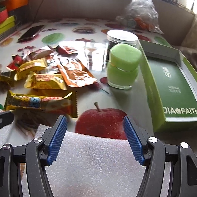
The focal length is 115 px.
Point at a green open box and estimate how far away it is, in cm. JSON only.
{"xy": [177, 82], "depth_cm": 21.7}
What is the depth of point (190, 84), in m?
0.21
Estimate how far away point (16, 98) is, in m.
0.15
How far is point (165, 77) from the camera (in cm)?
22.6
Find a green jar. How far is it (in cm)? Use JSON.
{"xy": [123, 68], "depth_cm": 16.7}
